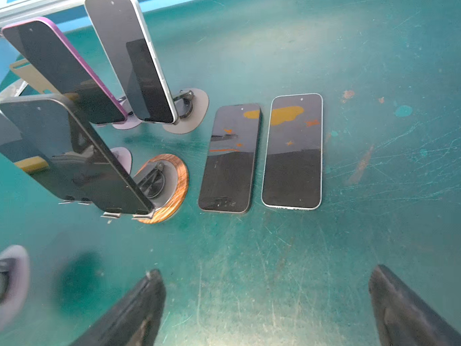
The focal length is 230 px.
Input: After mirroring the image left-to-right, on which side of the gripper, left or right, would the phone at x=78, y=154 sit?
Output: right
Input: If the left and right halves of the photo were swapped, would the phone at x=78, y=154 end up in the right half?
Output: yes
